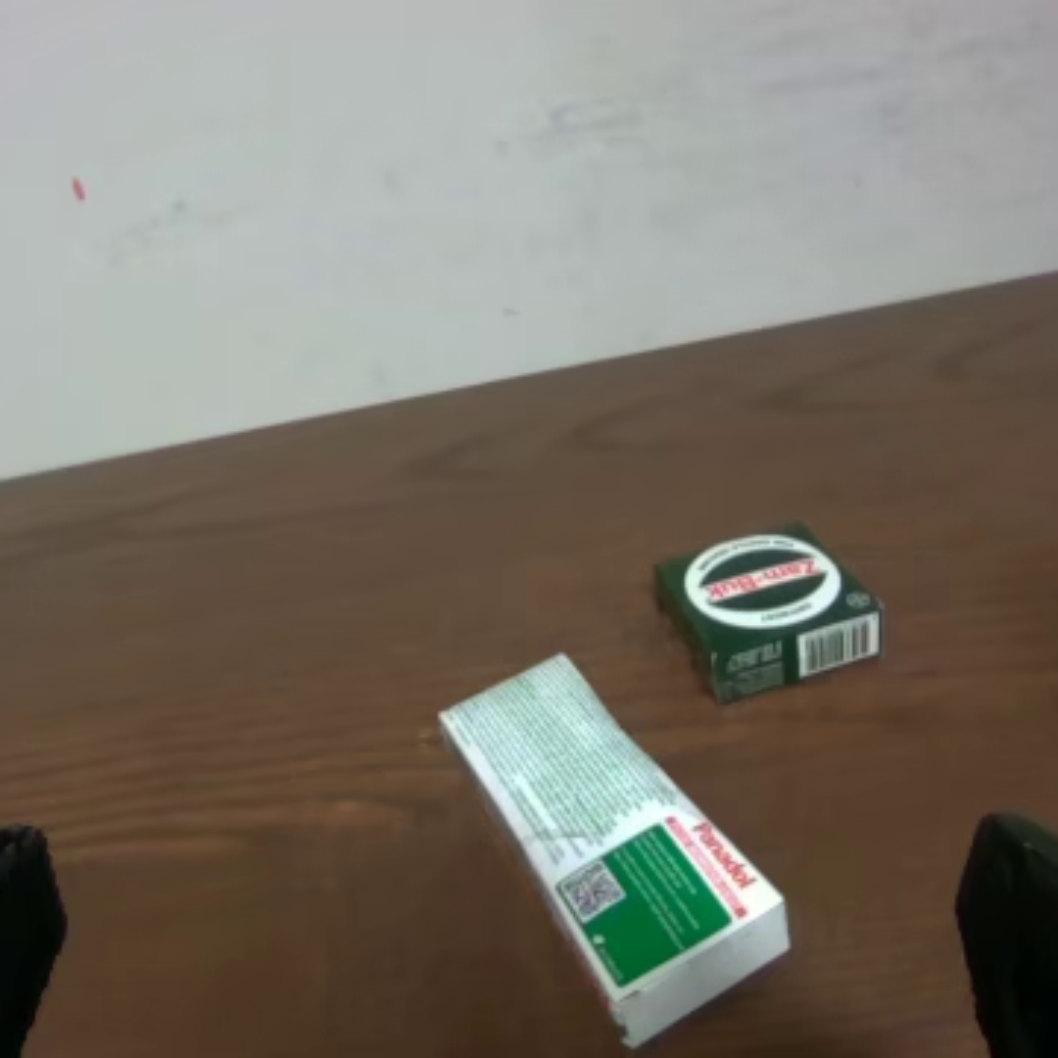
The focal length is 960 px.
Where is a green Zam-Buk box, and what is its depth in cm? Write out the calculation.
Location: (777, 615)
Endpoints: (682, 636), (856, 581)
Span in pixels = √((856 - 682)² + (636 - 581)²) = 182 px
Physical span ≈ 6.4 cm
Distance from the camera = focal length × physical span / span in pixels = 960 × 6.4 / 182 = 33.8 cm
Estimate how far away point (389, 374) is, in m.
0.610
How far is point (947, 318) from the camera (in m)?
0.563
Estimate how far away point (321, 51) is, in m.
0.511
